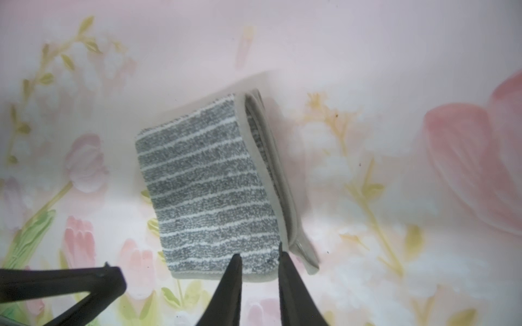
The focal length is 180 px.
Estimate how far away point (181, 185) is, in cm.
17.2
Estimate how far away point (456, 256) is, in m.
0.128
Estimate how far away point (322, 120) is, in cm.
14.9
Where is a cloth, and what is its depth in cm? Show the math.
Pixel: (209, 159)
Edge pixels: (190, 113), (248, 280)
Size in pixels = sqrt((248 - 190)^2 + (280 - 113)^2) = 177 px
Physical size ≈ 14.8 cm
Distance from the camera = focal length * physical size / size in pixels = 180 * 14.8 / 177 = 15.1 cm
